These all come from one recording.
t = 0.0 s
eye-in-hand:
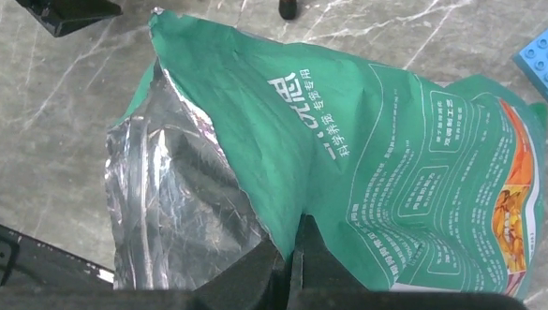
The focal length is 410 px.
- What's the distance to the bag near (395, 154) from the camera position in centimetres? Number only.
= 17.0
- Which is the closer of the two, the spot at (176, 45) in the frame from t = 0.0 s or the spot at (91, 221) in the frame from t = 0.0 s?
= spot at (176, 45) in the frame from t = 0.0 s
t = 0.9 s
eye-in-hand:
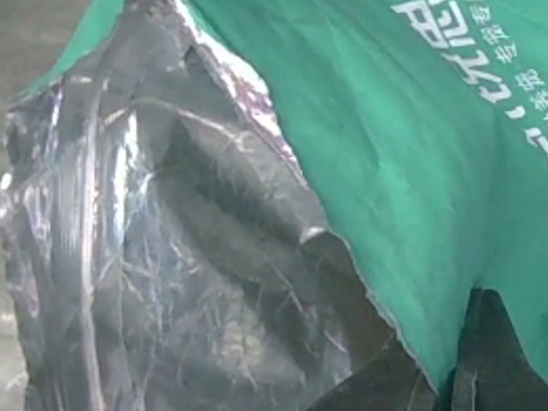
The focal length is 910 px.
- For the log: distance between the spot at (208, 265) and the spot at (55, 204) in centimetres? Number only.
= 3.3
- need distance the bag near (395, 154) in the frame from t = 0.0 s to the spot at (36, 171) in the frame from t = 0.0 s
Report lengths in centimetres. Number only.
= 47.1
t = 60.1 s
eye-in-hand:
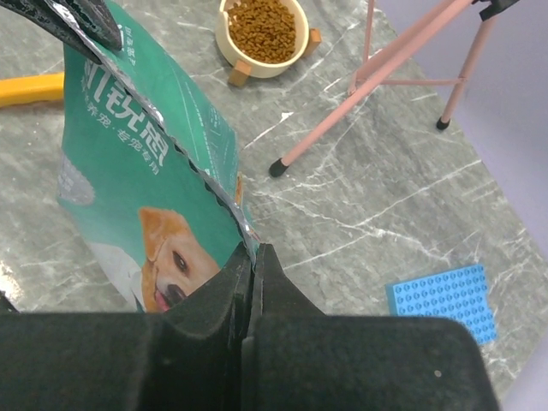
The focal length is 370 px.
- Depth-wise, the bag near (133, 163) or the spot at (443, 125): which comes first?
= bag near (133, 163)
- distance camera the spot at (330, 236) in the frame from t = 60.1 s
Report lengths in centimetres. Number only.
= 55.4
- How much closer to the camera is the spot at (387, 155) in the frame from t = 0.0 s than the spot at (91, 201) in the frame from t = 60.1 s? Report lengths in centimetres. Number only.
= 6.9
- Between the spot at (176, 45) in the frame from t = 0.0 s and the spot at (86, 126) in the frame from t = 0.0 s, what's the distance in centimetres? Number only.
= 39.8
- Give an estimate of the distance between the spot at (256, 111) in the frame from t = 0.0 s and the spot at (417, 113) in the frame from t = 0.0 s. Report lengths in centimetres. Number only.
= 8.1
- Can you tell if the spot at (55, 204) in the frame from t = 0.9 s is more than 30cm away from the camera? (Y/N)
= N
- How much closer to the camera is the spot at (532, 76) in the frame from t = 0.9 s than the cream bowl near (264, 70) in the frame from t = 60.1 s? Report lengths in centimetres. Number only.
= 35.5
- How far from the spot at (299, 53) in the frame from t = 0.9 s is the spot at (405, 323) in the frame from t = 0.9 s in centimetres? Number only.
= 4.6
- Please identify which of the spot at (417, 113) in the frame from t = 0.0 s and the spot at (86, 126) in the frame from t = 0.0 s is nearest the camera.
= spot at (417, 113) in the frame from t = 0.0 s
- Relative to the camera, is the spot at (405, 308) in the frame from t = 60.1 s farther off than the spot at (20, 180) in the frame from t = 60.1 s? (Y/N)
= Y
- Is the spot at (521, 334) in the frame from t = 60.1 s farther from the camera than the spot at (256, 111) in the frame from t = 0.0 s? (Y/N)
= Y
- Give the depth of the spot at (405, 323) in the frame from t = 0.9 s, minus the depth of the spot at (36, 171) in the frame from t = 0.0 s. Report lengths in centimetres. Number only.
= -39.6
